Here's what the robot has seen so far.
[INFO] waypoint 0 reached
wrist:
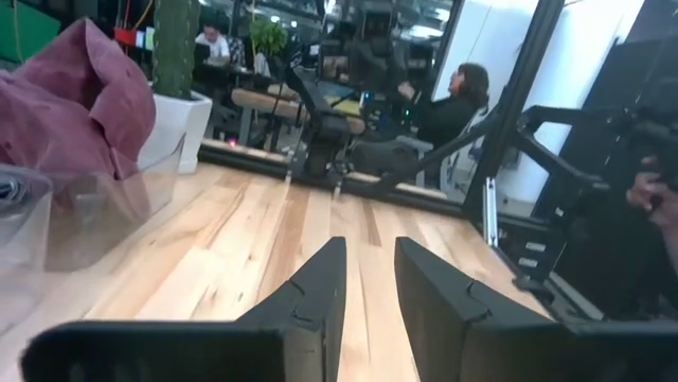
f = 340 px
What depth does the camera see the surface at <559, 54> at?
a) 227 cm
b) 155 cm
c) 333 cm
c)
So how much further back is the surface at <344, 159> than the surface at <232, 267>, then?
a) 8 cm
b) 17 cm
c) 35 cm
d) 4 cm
c)
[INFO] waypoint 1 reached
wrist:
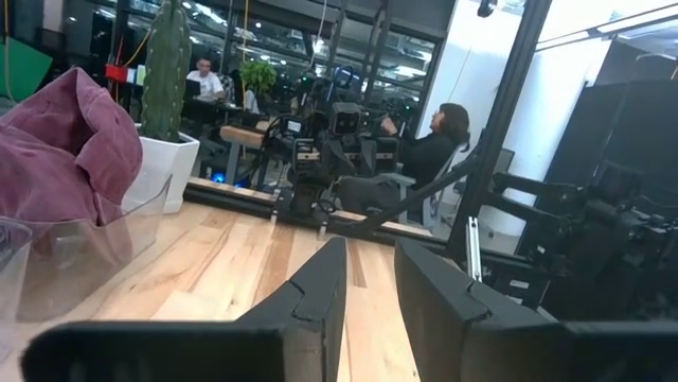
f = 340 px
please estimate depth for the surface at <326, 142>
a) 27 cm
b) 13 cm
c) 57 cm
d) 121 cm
c)
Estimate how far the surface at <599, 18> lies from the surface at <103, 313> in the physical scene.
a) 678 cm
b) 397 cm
b)
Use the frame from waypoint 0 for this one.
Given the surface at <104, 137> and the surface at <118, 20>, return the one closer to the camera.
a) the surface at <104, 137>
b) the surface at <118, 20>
a)
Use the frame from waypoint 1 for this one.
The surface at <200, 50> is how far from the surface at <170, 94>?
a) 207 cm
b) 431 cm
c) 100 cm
b)
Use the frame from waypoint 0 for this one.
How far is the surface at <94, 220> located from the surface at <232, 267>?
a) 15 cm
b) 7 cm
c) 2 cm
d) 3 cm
a)
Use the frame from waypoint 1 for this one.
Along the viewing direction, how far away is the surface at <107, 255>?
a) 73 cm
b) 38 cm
b)
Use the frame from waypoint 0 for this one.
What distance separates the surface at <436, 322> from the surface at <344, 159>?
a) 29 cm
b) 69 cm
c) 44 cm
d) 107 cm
b)
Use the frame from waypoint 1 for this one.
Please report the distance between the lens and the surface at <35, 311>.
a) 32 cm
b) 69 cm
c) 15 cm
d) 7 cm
a)
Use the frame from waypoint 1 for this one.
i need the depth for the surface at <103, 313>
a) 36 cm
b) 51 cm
a)
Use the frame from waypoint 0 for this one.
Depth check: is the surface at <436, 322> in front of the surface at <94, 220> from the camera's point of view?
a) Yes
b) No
a)
